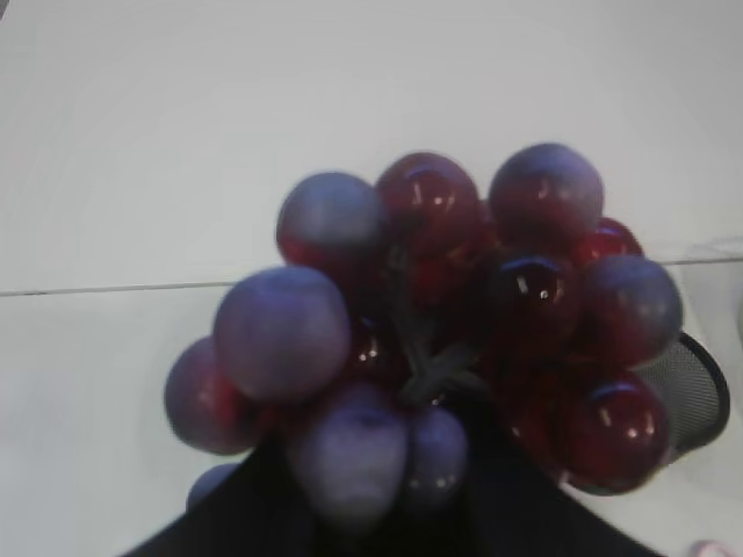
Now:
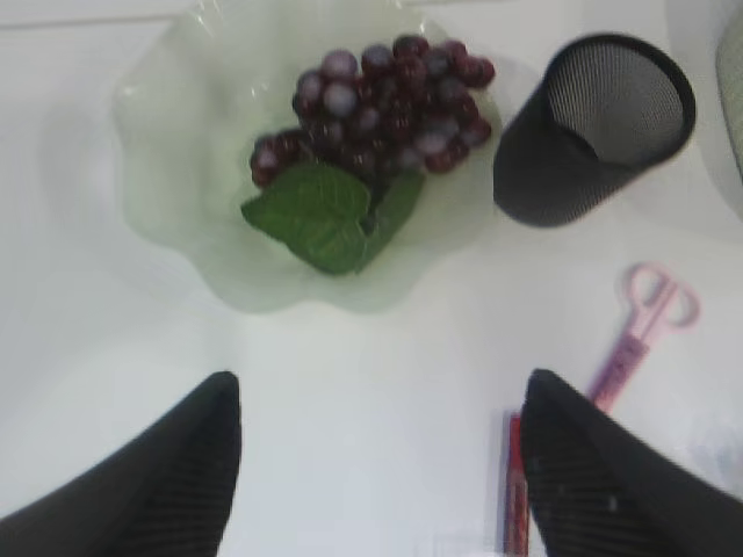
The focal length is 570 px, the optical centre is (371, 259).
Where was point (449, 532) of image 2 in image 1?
out of view
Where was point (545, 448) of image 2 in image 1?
on the gripper
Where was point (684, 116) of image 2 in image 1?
[720, 402]
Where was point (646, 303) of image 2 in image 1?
out of view
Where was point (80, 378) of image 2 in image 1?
out of view
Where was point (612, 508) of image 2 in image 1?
on the gripper
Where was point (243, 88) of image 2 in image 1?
hidden
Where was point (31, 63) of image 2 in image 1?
[144, 325]
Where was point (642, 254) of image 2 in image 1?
[701, 528]
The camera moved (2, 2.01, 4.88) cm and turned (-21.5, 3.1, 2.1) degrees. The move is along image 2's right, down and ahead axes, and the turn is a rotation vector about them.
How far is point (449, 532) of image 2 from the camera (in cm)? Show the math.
In image 1: out of view, so can't triangulate
Depth ≈ 32.8 cm
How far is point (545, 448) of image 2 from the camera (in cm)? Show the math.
In image 1: it moves with the camera, so can't triangulate
Depth ≈ 10.5 cm
